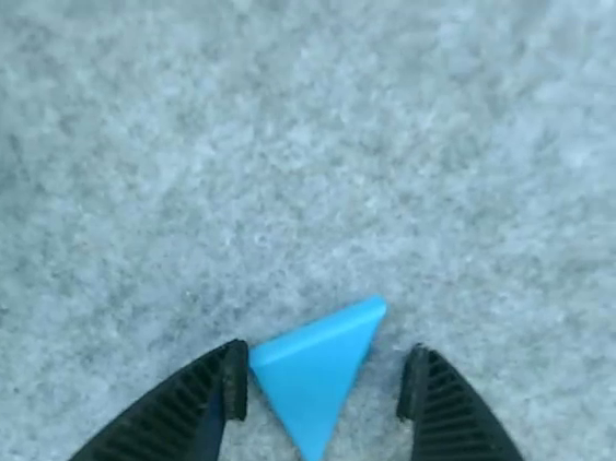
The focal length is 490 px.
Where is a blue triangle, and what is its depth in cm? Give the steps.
Position in the image: (305, 368)
Opposite edges: (259, 345), (350, 385)
Size in the image = √((350 − 259)² + (385 − 345)²) = 99 px
Actual size ≈ 2.3 cm
Depth = focal length × actual size ÷ size in the image = 490 × 2.3 ÷ 99 = 11.4 cm
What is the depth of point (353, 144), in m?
0.106
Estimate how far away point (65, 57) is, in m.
0.105
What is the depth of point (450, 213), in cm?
10.9
